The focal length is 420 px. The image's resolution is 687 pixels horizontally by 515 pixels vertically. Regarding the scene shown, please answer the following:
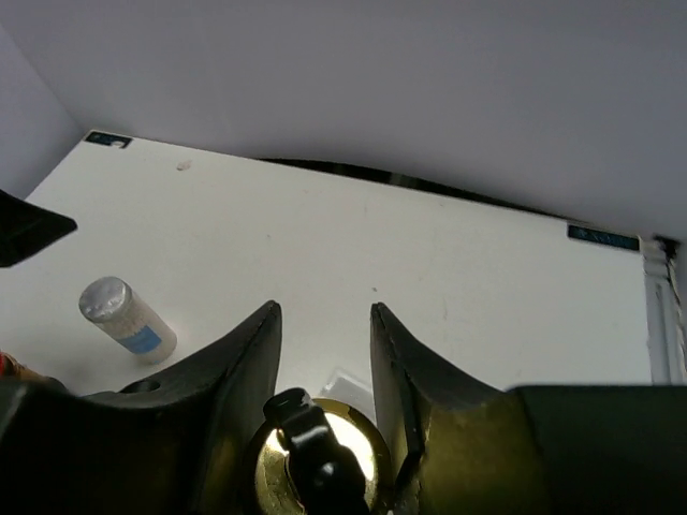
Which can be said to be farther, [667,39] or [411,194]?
[411,194]

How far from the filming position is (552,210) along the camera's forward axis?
28.16 inches

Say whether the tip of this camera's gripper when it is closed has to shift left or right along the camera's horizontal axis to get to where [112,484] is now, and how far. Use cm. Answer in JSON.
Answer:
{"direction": "left", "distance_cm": 2.0}

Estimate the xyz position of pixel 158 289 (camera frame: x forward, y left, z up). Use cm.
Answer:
(67.2, 29.8, -4.0)

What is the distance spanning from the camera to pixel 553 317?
60.4 cm

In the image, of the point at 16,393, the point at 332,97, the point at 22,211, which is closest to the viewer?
the point at 16,393

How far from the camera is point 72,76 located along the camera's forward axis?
803mm

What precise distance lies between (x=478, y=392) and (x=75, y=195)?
3.025ft

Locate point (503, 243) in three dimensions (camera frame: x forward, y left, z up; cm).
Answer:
(68.0, -26.0, 3.4)

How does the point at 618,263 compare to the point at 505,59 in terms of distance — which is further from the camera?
the point at 618,263

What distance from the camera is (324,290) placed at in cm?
65.2

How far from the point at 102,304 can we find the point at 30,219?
130 millimetres

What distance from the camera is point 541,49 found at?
0.52 m

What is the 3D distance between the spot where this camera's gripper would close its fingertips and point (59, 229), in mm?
395

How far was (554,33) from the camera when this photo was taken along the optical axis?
1.641ft

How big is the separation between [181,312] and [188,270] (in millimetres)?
77

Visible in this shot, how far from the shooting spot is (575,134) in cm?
59.2

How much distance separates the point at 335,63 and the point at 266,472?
2.126 feet

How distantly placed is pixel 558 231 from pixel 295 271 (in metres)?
0.43

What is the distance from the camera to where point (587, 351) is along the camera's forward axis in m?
0.57

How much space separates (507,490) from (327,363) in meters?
0.57

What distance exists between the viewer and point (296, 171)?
0.80m

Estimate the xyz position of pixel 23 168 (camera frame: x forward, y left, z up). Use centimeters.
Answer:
(82.5, 63.7, 18.9)

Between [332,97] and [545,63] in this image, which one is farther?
[332,97]

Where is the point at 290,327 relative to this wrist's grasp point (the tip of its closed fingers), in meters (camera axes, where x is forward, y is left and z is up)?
(0.470, 0.072, -0.077)

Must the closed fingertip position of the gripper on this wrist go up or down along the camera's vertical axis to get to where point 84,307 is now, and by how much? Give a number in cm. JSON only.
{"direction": "down", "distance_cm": 3.4}

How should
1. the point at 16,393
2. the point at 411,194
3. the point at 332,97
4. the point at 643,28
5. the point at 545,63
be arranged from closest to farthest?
the point at 16,393, the point at 643,28, the point at 545,63, the point at 332,97, the point at 411,194
